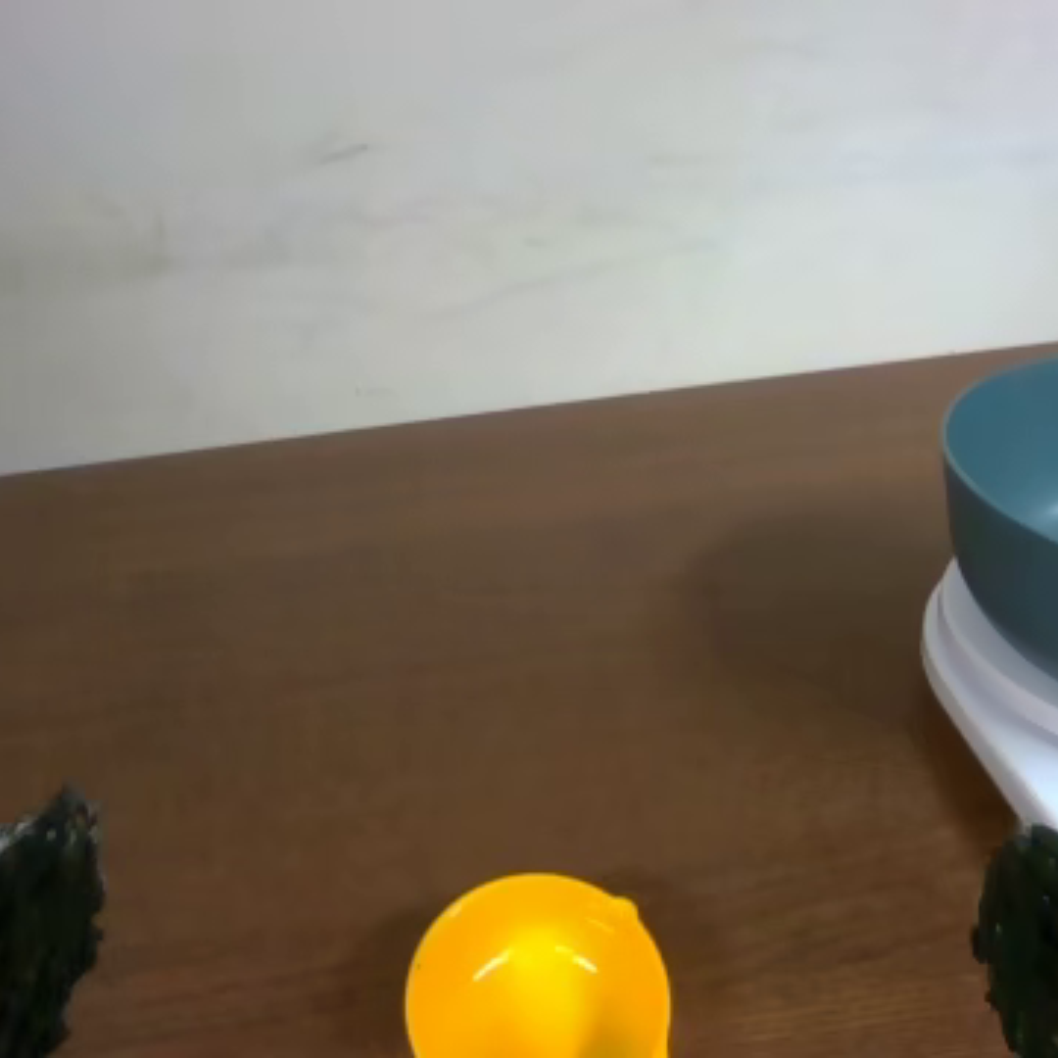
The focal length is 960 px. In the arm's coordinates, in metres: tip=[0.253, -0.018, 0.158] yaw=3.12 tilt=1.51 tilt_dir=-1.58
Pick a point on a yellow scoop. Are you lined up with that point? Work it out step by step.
Yellow scoop: pixel (539, 974)
Going straight down, the gripper lands: below the image
Offset right in the image ≈ -0.020 m
Offset up in the image ≈ 0.094 m
Image right, in the arm's axes = (cos(yaw), sin(yaw)) = (cos(3.12), sin(3.12)) = (-1.000, 0.022)
Image up, in the arm's axes = (-sin(yaw), cos(yaw)) = (-0.022, -1.000)
Move = offset right × image right + offset up × image up = -0.020 × (-1.000, 0.022) + 0.094 × (-0.022, -1.000) = (0.018, -0.094) m
New position = tip + move = (0.253, -0.018) + (0.018, -0.094) = (0.271, -0.112) m
Distance to move = √(0.018² + (-0.094)²) = 0.096 m
Lined up (within 0.02 m)? 0.096 ≥ 0.02, so no
